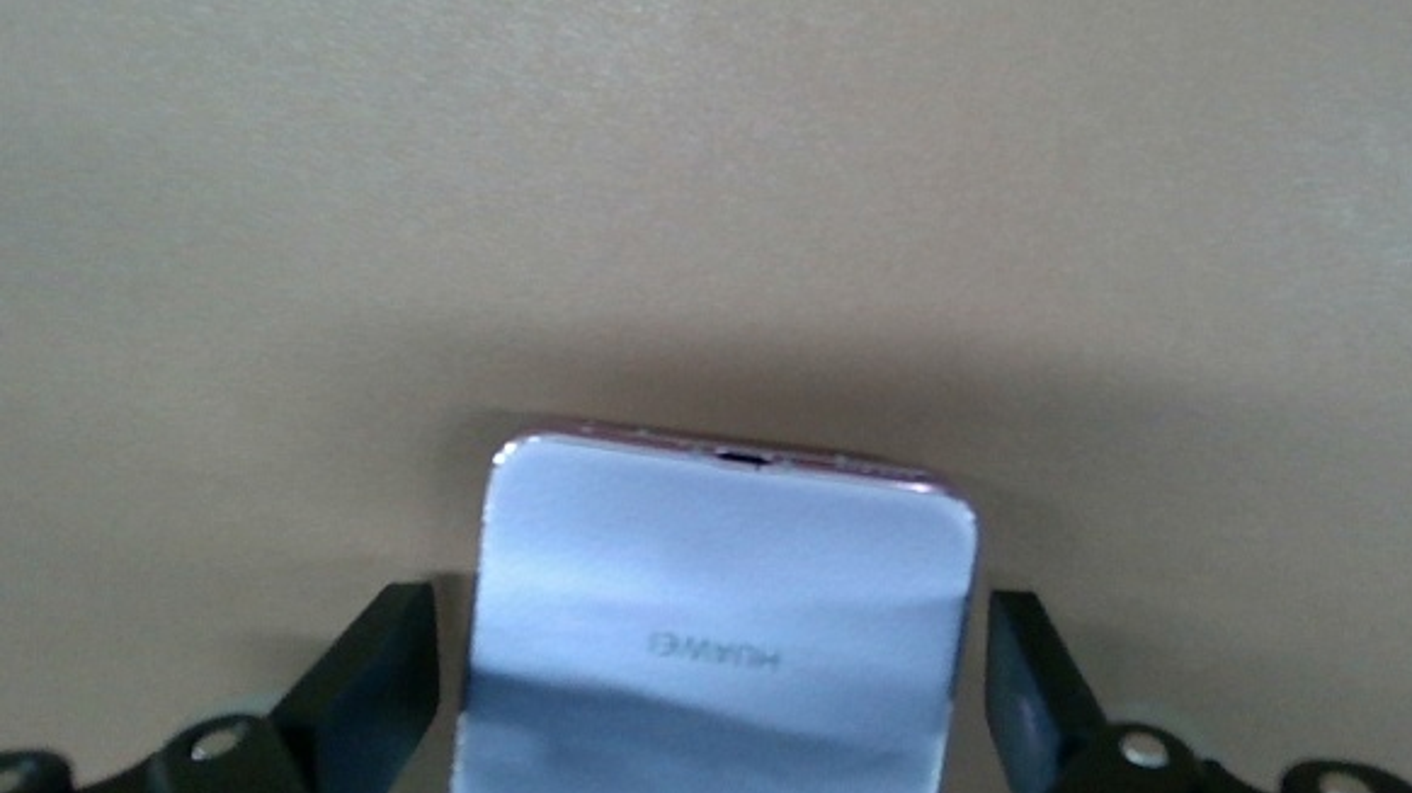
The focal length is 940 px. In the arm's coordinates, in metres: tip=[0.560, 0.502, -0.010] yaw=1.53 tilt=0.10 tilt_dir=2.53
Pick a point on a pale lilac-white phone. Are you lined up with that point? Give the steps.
Pale lilac-white phone: at (714, 643)
Spot straight below the gripper: (720, 611)
Gap right in the image ≈ -0.001 m
Gap up in the image ≈ 0.005 m (as if seen from straight overhead; perspective puts the point's pixel below the landing spot)
Image right, in the arm's axes = (cos(yaw), sin(yaw)) = (cos(1.53), sin(1.53)) = (0.041, 0.999)
Image up, in the arm's axes = (-sin(yaw), cos(yaw)) = (-0.999, 0.041)
Move = gap right × image right + gap up × image up = -0.001 × (0.041, 0.999) + 0.005 × (-0.999, 0.041) = (-0.005, -0.001) m
Goal = tip + move = (0.560, 0.502) + (-0.005, -0.001) = (0.555, 0.501) m
Length of the move = √((-0.005)² + (-0.001)²) = 0.005 m
Lined up (within 0.02 m)? 0.005 < 0.02, so yes
